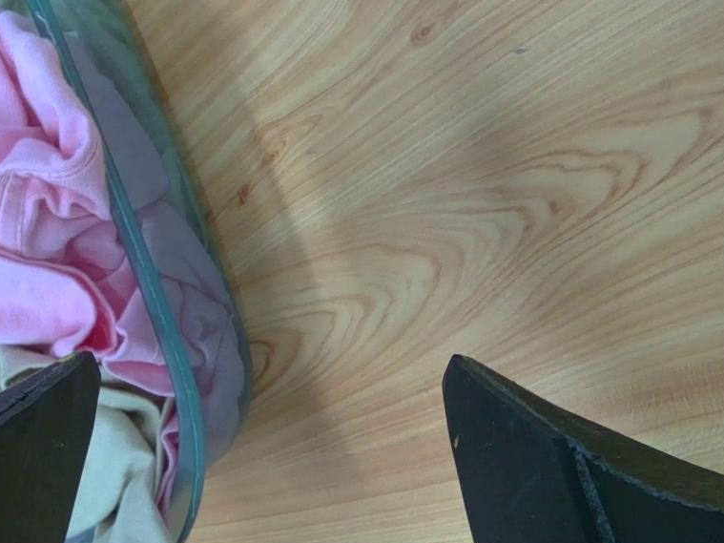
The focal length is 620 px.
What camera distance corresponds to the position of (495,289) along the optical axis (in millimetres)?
223

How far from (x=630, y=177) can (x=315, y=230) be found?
11.3 centimetres

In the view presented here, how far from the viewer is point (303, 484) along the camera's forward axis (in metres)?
0.274

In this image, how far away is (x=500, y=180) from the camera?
21.7 cm

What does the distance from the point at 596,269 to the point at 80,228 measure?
168 mm

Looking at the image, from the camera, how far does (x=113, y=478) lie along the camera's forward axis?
0.229 m

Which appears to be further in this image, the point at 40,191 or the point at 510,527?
the point at 40,191

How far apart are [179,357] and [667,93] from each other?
16.3cm

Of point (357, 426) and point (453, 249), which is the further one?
point (357, 426)

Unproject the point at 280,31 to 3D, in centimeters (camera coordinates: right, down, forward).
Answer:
(-3.3, -9.5, 24.6)

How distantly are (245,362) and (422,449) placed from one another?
0.262 ft

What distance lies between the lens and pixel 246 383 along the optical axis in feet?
0.836

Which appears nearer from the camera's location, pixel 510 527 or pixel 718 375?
pixel 510 527

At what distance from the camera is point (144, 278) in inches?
7.51

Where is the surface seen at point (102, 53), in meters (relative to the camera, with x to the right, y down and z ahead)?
(-0.105, -0.089, 0.242)

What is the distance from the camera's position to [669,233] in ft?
0.648

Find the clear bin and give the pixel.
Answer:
(157, 254)

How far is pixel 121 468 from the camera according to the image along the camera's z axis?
221mm
